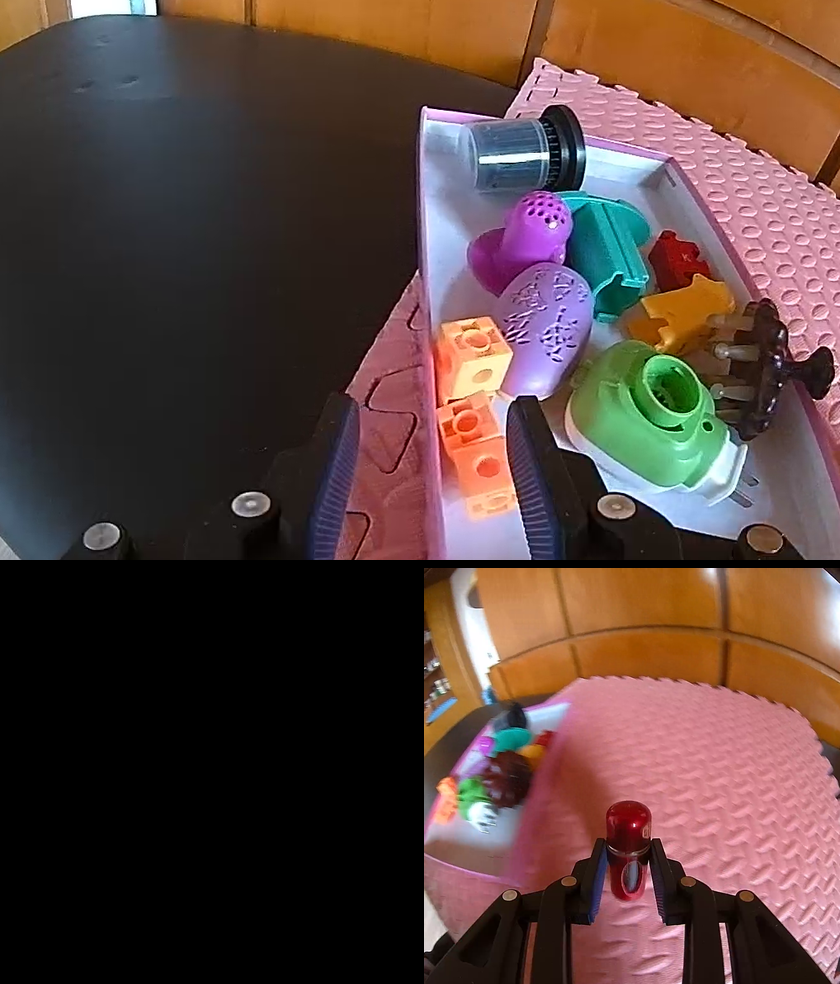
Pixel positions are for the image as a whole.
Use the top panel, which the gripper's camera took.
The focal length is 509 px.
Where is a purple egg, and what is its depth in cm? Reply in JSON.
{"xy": [546, 333], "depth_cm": 19.5}
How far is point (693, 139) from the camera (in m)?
0.443
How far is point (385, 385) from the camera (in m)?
0.203
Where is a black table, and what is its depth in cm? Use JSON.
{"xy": [104, 234], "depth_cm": 27.6}
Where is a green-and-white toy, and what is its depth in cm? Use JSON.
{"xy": [657, 424], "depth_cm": 16.5}
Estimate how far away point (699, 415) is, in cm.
16.9
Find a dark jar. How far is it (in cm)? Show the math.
Pixel: (518, 152)
Opposite edges: (469, 152), (585, 148)
Span in pixels = sqrt((585 - 469)^2 + (152 - 148)^2) = 116 px
True span: about 6.6 cm
Distance from the camera = focal length * true span / span in pixels = 509 * 6.6 / 116 = 29.0 cm
